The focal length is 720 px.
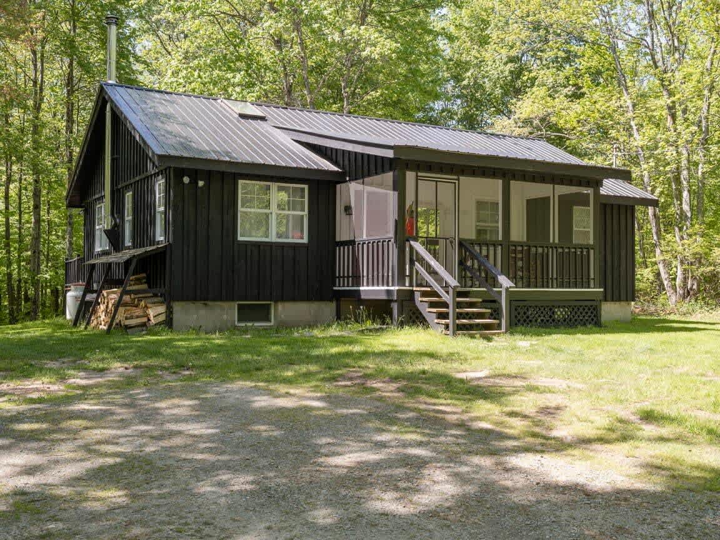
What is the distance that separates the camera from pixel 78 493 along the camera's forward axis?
4242 millimetres

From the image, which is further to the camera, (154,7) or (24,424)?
(154,7)

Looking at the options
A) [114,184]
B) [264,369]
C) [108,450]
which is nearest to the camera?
[108,450]

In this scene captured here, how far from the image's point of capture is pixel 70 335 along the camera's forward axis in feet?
44.0

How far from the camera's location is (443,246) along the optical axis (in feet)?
56.5

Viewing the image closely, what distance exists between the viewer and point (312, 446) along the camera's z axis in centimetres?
530

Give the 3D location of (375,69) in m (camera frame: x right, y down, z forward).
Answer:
(0.59, -7.78, 28.09)

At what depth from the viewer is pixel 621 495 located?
4273 mm

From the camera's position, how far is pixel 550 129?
30922 millimetres

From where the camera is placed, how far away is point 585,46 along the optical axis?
27.5 m

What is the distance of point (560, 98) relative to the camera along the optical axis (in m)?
27.2

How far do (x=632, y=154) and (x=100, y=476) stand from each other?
25.1 metres

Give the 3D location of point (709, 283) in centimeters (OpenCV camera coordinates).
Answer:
(1254, 48, 2594)

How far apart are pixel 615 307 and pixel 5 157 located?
20.0 m

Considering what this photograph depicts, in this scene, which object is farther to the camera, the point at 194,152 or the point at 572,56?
the point at 572,56

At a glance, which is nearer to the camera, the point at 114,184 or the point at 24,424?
the point at 24,424

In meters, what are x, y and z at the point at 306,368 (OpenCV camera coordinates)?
(-0.65, 1.19, 8.75)

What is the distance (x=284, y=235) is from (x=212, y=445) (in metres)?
10.0

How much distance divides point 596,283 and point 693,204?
18922mm

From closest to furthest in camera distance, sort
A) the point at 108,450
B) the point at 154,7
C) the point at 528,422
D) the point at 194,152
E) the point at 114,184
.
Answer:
the point at 108,450 → the point at 528,422 → the point at 194,152 → the point at 114,184 → the point at 154,7

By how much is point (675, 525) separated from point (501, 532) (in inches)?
38.0

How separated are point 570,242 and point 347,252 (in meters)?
6.80

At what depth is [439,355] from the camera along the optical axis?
970cm
